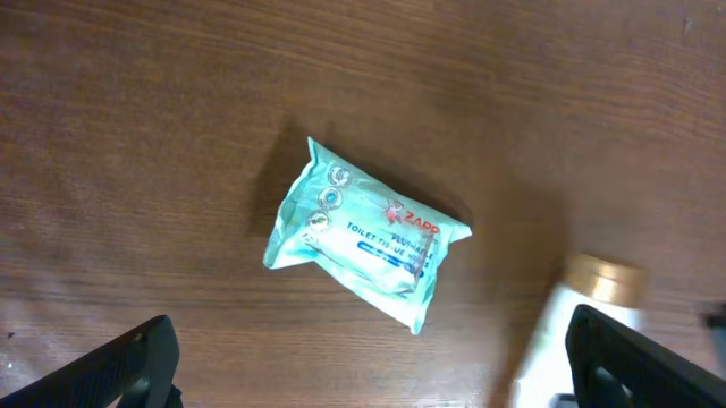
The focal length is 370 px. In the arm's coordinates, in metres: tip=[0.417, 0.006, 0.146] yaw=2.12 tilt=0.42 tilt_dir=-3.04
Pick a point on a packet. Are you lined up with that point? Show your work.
Packet: at (377, 238)
Spot straight below the gripper: (321, 246)
Gap right in the picture: about 0.033 m
Gap up in the picture: about 0.003 m
Picture right, in the arm's axes = (cos(yaw), sin(yaw)) = (cos(2.12), sin(2.12)) = (-0.522, 0.853)
Picture up, in the arm's axes = (-sin(yaw), cos(yaw)) = (-0.853, -0.522)
Move = gap right * picture right + gap up * picture up = 0.033 * (-0.522, 0.853) + 0.003 * (-0.853, -0.522) = (-0.020, 0.027) m
New position = tip + move = (0.417, 0.006) + (-0.020, 0.027) = (0.397, 0.033) m
Distance to move = sqrt((-0.020)^2 + 0.027^2) = 0.034 m
Lined up (within 0.02 m)? 0.034 >= 0.02, so no
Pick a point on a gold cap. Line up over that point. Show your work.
Gold cap: at (606, 281)
Spot straight below the gripper: (321, 246)
Gap right in the picture: about 0.231 m
Gap up in the picture: about -0.043 m
Picture right, in the arm's axes = (cos(yaw), sin(yaw)) = (cos(2.12), sin(2.12)) = (-0.522, 0.853)
Picture up, in the arm's axes = (-sin(yaw), cos(yaw)) = (-0.853, -0.522)
Move = gap right * picture right + gap up * picture up = 0.231 * (-0.522, 0.853) + (-0.043) * (-0.853, -0.522) = (-0.084, 0.219) m
New position = tip + move = (0.417, 0.006) + (-0.084, 0.219) = (0.333, 0.225) m
Distance to move = sqrt((-0.084)^2 + 0.219^2) = 0.235 m
Already lined up (within 0.02 m)? 0.235 >= 0.02, so no
